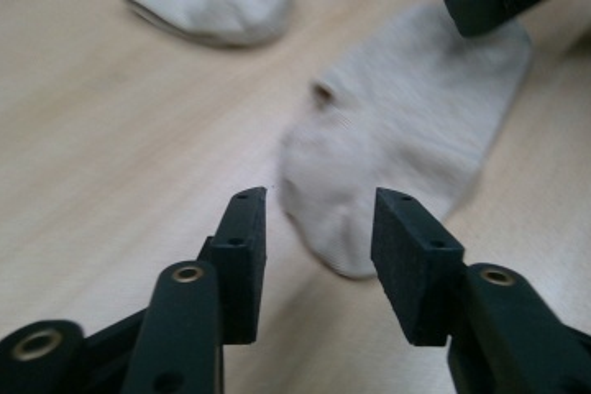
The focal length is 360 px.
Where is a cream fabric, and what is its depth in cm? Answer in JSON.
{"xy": [398, 127], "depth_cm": 16.1}
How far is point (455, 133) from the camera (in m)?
0.166
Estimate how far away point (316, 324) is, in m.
0.125
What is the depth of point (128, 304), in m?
0.128
